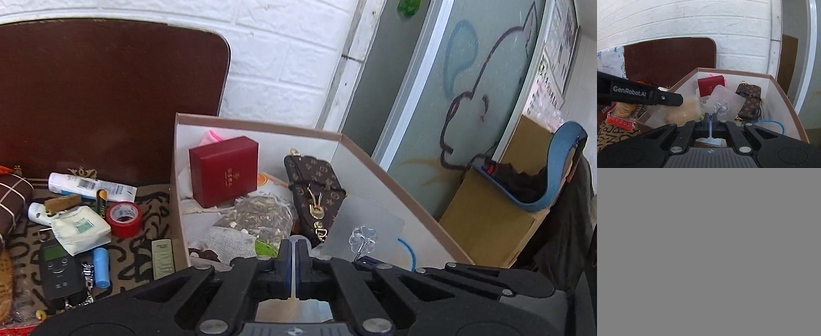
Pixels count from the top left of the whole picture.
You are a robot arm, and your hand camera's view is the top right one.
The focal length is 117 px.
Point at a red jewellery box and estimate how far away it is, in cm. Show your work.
Location: (709, 84)
Endpoints: (699, 88), (724, 83)
Apparent size = sqrt((724 - 699)**2 + (88 - 83)**2) = 25 px
True size ~ 8.0 cm
Depth = focal length * true size / apparent size = 117 * 8.0 / 25 = 37.4 cm
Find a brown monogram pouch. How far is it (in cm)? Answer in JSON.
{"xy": [750, 101], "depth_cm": 28.1}
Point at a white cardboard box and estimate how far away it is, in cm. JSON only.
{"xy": [777, 103], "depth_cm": 26.2}
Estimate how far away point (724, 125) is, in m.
0.10
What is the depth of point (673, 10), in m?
0.39
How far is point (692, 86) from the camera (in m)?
0.38
